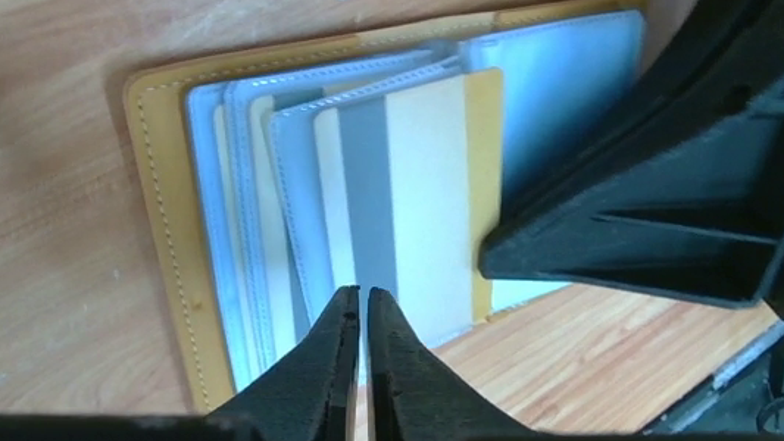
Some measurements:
<question>What is the lateral distance, with direction, from the gripper tips to the card @ column 424, row 196? Give it in centimetres.</question>
<answer>1.7 right</answer>
<question>how far ahead of the gripper tips is the card @ column 424, row 196 along its axis
Give it in centimetres. Number only.</question>
<answer>3.5</answer>
